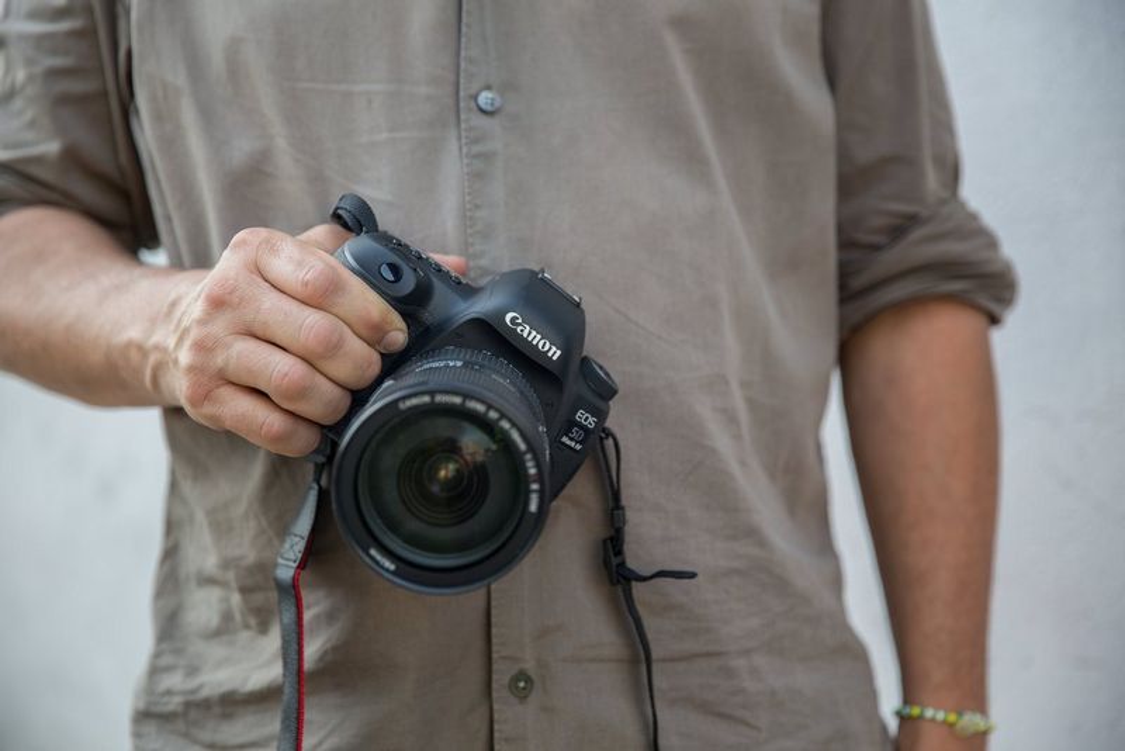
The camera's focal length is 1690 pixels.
[request] Between the dslr camera @ (461, 416) and the beaded bracelet @ (949, 719), how far is it (meters)?
[reply] 0.354 metres
[request] Checking: how far is the dslr camera from my camera right now (meters)?
[reply] 0.743 metres
[request] hey which is further back, the spot at pixel (997, 199) or the spot at pixel (747, 168)
[reply] the spot at pixel (997, 199)
[request] Depth estimate for the beaded bracelet, please. Give it in meters.
[reply] 0.922 metres
[request] Depth reading at the spot at pixel (564, 163) (meters)?
[reply] 0.854 metres
[request] How far is the spot at pixel (564, 163) from the spot at pixel (747, 168) (meters)?
[reply] 0.111 metres
